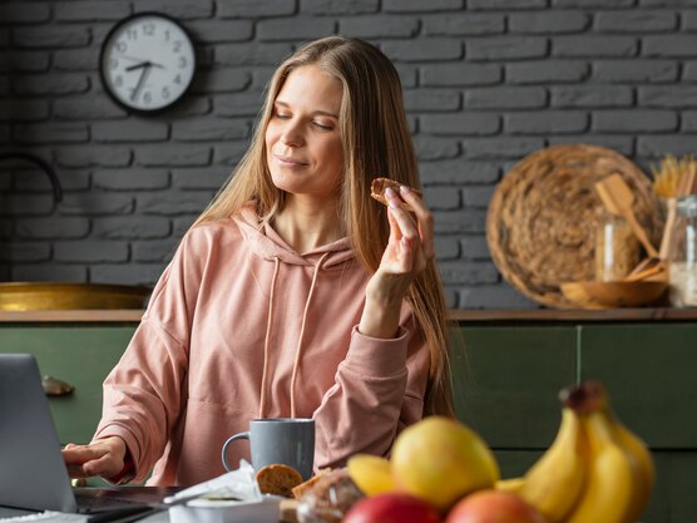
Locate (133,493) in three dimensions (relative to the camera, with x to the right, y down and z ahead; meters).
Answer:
(-0.25, 0.27, 1.26)

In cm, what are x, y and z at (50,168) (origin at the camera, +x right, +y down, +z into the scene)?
(-82, -26, 299)

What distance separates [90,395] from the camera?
2.46 meters

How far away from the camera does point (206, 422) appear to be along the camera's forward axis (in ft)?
5.66

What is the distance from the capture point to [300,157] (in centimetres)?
173

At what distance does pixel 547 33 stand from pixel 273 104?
1369mm

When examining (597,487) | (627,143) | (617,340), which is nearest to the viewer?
(597,487)

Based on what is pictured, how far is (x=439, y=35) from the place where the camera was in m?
2.97

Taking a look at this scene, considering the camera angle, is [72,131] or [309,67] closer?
[309,67]

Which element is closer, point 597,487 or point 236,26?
point 597,487

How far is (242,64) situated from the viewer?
302cm

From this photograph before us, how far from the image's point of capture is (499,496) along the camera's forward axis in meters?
0.72

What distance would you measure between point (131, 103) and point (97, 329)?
2.68 ft

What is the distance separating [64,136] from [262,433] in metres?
2.04

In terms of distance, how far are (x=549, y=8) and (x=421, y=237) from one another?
159cm

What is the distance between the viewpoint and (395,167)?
180cm

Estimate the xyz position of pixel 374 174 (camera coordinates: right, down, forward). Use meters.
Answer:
(0.04, -0.14, 1.78)

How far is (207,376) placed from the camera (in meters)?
1.73

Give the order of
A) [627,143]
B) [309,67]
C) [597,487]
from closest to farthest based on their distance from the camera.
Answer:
[597,487] → [309,67] → [627,143]

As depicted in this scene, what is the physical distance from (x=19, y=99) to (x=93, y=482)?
120 centimetres

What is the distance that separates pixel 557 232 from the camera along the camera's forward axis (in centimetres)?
277

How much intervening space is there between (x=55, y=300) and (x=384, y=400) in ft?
3.86
